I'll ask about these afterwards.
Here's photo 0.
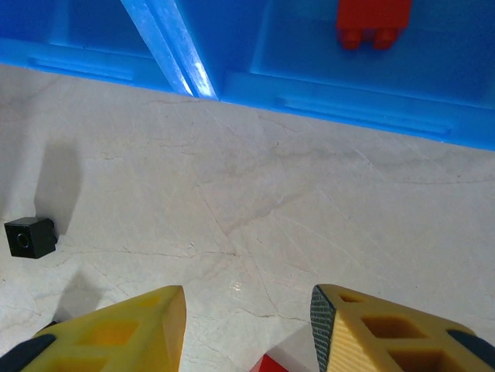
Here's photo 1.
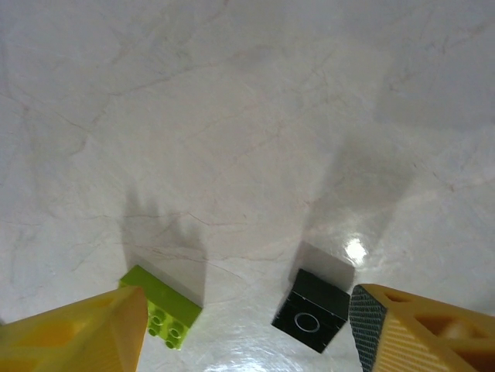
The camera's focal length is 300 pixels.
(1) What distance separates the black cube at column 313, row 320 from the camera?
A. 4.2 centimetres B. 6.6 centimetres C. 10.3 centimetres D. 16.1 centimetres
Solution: D
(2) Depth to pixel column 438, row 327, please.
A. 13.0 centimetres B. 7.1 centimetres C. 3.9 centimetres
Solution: B
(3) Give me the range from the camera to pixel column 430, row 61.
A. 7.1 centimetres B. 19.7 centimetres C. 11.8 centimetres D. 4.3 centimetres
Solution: C
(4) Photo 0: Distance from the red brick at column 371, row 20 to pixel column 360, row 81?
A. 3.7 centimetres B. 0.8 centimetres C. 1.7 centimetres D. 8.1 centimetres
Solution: A
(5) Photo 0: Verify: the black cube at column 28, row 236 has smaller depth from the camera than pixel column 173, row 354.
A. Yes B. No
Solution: B
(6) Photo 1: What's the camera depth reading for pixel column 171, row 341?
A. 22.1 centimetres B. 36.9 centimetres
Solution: A
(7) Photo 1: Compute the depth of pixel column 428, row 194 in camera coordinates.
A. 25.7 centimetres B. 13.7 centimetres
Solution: B
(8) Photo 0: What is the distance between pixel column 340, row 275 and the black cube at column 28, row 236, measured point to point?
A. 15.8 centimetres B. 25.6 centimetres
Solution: B
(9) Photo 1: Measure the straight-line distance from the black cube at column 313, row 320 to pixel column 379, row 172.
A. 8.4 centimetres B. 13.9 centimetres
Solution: A
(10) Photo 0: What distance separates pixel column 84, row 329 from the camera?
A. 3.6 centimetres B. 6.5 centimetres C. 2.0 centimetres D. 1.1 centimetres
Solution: B
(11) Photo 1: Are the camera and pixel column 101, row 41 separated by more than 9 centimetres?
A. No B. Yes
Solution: B
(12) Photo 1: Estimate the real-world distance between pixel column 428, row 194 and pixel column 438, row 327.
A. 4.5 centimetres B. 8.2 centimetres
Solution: B
